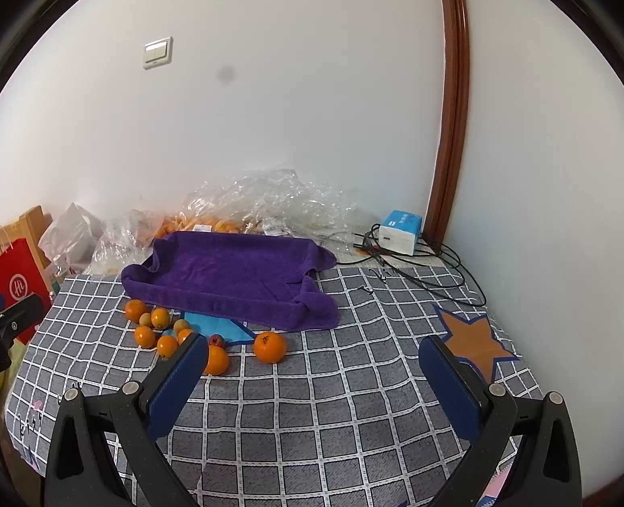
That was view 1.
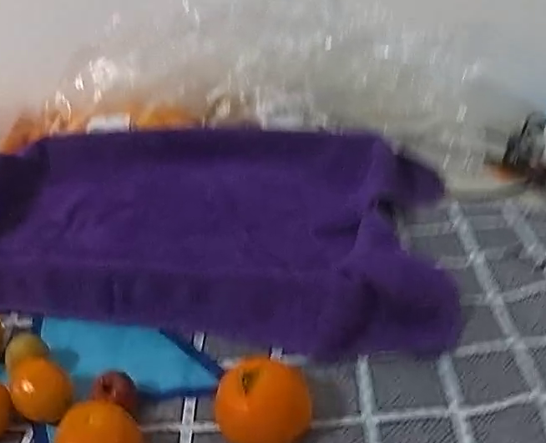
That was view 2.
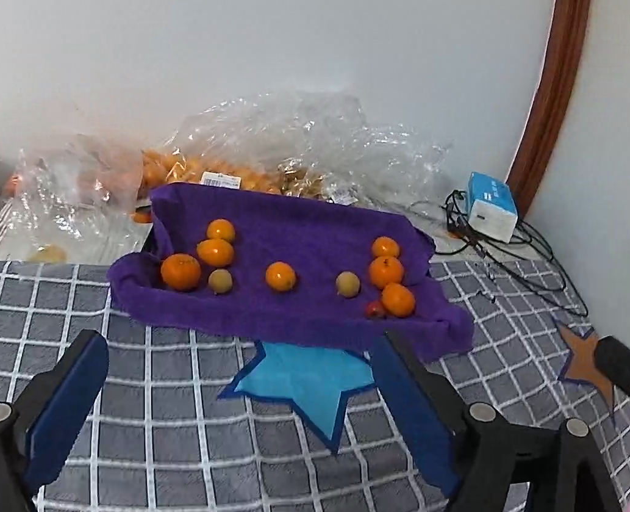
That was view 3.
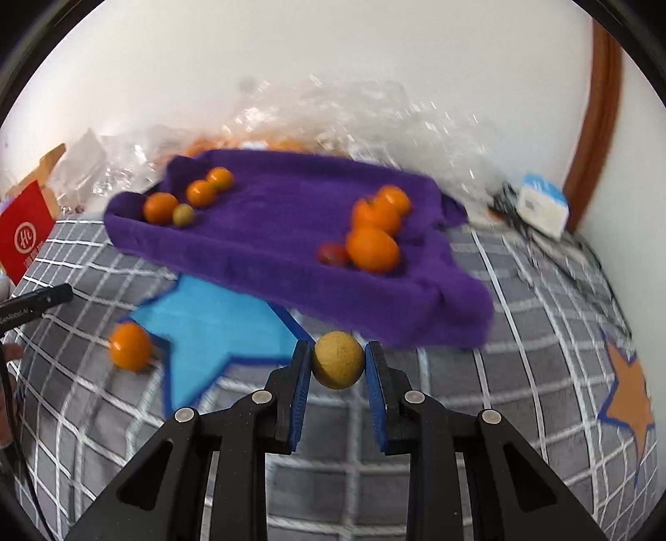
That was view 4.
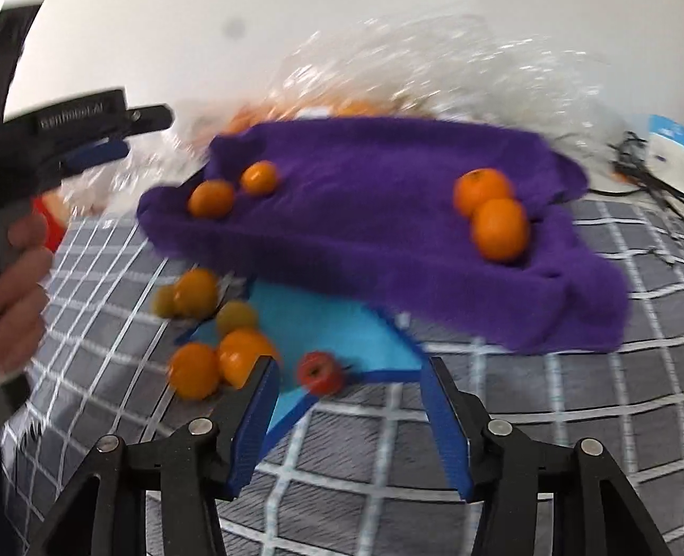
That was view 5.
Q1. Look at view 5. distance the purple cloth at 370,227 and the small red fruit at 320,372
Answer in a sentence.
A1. The segment joining the purple cloth at 370,227 and the small red fruit at 320,372 has a length of 124 mm.

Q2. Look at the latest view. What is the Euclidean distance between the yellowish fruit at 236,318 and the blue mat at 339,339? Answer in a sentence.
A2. The segment joining the yellowish fruit at 236,318 and the blue mat at 339,339 has a length of 60 mm.

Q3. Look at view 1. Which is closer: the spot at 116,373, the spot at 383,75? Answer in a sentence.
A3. Measured from the camera, the closer of the spot at 116,373 and the spot at 383,75 is the spot at 116,373.

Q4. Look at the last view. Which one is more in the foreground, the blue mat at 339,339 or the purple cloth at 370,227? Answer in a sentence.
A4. Between the blue mat at 339,339 and the purple cloth at 370,227, the one closer to the camera is the blue mat.

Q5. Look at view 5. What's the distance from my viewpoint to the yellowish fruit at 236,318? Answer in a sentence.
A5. The estimated depth of the yellowish fruit at 236,318 from the camera is 179 mm.

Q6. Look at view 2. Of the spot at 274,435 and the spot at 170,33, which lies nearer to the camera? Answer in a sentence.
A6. Between the spot at 274,435 and the spot at 170,33, the one that comes first in depth is the spot at 274,435.

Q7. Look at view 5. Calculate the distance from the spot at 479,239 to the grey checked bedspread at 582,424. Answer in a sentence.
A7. The spot at 479,239 and the grey checked bedspread at 582,424 are 121 mm apart.

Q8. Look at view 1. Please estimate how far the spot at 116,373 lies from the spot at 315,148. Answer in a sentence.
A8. The direct distance between the spot at 116,373 and the spot at 315,148 works out to 628 mm.

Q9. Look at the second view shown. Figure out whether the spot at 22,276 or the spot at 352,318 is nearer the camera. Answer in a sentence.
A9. In the comparison between the spot at 352,318 and the spot at 22,276, the closer to the camera is the spot at 352,318.

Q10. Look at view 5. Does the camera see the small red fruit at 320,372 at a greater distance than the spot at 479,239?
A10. No

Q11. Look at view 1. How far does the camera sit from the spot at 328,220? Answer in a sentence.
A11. The distance from the camera to the spot at 328,220 is 599 mm.

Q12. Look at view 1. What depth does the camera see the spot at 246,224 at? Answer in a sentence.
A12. The distance from the camera to the spot at 246,224 comes out to 573 mm.

